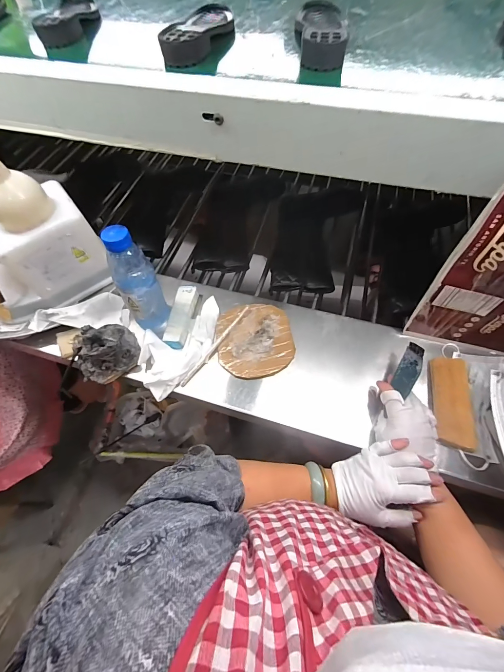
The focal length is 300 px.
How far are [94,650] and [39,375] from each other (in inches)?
36.81

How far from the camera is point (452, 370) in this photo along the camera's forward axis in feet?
1.618

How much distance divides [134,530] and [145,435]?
2.424 ft

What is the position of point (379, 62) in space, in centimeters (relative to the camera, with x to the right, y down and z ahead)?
(16.7, -35.9, 38.8)

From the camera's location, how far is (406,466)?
1.299 feet

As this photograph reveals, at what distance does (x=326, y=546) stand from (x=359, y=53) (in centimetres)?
58.9

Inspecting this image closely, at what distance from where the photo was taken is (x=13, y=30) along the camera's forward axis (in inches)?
21.99

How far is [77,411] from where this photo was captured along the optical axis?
126.3cm

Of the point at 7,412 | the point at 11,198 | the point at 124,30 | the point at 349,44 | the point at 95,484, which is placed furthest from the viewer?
the point at 95,484

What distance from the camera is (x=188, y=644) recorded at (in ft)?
0.468

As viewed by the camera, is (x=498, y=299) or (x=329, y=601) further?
(x=498, y=299)

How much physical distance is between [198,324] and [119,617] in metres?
0.459

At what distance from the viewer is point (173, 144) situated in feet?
1.379

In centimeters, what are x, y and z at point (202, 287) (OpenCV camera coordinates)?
(-11.0, -10.7, 65.5)

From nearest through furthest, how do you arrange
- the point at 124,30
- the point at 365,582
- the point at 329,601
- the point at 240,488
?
the point at 329,601 → the point at 365,582 → the point at 240,488 → the point at 124,30

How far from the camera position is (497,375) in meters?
0.434

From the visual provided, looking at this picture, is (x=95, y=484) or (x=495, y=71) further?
(x=95, y=484)

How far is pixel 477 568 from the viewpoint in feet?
1.153

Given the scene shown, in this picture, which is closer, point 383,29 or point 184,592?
point 184,592

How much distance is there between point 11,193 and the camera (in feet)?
1.496

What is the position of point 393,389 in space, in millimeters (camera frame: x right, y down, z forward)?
(223, 85, 469)

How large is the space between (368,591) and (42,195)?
0.671 metres

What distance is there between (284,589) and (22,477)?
3.127ft
